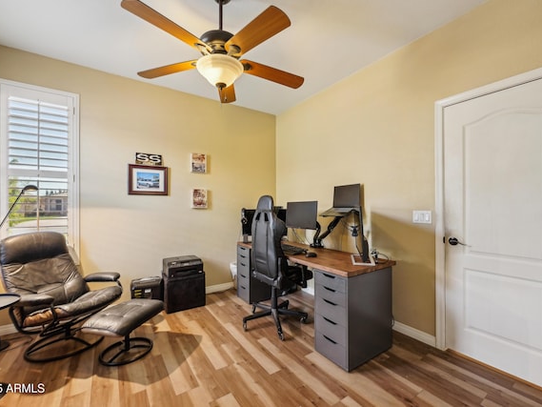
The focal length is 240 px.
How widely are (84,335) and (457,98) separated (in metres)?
4.10

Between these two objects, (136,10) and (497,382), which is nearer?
(136,10)

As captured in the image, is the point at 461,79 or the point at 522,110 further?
the point at 461,79

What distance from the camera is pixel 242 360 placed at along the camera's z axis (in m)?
2.02

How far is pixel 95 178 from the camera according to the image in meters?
2.92

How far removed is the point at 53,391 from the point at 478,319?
318 cm

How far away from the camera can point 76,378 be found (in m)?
1.85

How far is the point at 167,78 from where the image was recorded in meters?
3.08

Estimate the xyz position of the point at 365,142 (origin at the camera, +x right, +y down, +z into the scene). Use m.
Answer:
(1.09, -0.70, 2.74)

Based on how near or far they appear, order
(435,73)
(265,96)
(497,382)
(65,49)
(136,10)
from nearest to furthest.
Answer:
(136,10) < (497,382) < (435,73) < (65,49) < (265,96)

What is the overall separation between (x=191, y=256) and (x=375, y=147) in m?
2.68

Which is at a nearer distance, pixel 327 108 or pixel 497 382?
pixel 497 382

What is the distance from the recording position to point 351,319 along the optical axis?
1.86 metres

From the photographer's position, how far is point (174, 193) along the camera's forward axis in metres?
3.42

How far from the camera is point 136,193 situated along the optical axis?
3.16 m

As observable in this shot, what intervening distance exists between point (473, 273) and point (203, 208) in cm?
318

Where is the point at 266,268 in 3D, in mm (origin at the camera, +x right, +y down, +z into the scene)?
(-43, 662, 2482)

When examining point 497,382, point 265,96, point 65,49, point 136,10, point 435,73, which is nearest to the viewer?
point 136,10

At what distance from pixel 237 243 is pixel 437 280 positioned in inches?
95.0

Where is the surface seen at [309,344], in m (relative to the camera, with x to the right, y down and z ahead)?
(0.36, 1.30, 2.23)

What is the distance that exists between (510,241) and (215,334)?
8.70ft

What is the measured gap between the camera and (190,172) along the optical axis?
351 cm

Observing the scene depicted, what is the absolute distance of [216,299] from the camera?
3.36m
